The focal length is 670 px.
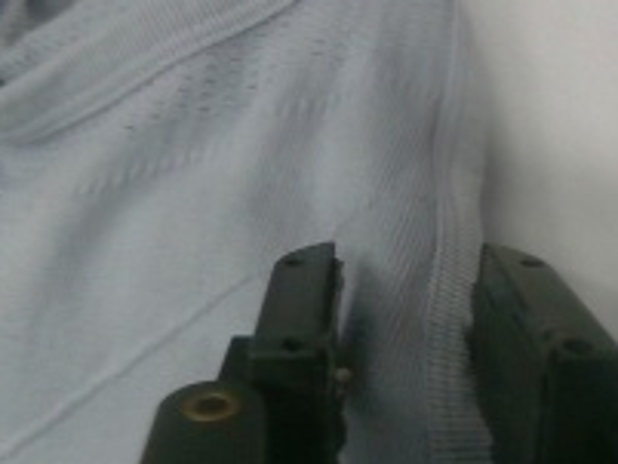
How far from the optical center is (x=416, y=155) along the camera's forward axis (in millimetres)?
133

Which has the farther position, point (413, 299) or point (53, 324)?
point (53, 324)

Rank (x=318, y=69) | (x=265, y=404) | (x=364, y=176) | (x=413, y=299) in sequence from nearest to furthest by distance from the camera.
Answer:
(x=265, y=404)
(x=413, y=299)
(x=364, y=176)
(x=318, y=69)

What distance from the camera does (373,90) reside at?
0.146 m

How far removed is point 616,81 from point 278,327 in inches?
4.64

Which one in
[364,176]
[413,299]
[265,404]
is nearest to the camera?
[265,404]

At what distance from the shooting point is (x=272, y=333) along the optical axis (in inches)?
3.17

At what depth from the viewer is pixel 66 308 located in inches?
7.02

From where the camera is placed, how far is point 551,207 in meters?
0.149

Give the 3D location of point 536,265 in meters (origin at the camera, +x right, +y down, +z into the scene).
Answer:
(0.033, 0.005, 0.095)

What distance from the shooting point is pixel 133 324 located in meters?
0.164

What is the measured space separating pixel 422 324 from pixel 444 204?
27mm

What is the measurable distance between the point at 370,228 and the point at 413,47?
1.93 inches

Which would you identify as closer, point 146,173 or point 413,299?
point 413,299

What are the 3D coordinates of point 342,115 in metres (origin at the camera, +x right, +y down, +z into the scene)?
(0.008, -0.025, 0.148)

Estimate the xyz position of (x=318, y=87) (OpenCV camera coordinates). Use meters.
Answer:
(0.002, -0.033, 0.158)

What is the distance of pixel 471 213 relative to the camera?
0.403 ft

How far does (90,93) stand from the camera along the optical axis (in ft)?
0.595

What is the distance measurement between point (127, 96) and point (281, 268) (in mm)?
94

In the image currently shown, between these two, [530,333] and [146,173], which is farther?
[146,173]

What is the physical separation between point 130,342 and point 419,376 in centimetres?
8.8

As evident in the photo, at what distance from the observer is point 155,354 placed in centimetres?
15.8

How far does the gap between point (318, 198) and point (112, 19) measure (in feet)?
0.261
